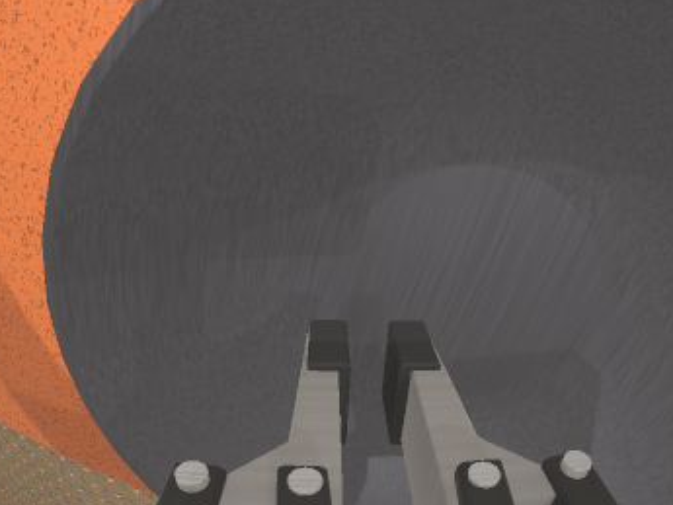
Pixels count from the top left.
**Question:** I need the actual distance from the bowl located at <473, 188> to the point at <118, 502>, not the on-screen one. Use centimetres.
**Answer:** 287.0 centimeters.

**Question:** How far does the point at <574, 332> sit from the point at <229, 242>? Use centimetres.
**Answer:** 10.3 centimeters.

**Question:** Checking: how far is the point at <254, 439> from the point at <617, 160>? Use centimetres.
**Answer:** 13.0 centimeters.

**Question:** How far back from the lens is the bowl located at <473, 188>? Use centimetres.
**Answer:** 10.7 centimeters.

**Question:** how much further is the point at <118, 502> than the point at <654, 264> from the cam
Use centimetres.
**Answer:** 203.5 centimeters.

